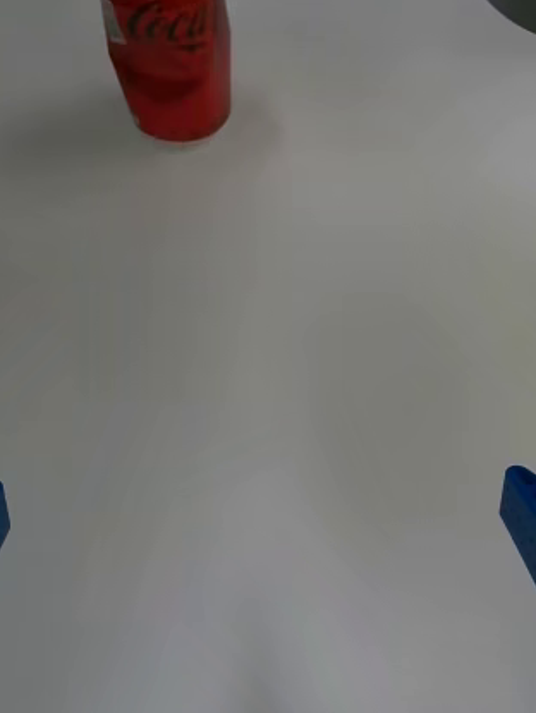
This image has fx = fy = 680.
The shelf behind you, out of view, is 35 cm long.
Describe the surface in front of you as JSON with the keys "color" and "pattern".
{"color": "light gray", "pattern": "plain"}

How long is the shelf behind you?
35 cm

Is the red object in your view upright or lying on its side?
Standing upright

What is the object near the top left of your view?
It is a red Coca-Cola can.

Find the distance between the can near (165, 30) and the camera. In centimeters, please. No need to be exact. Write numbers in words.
thirty-four centimetres

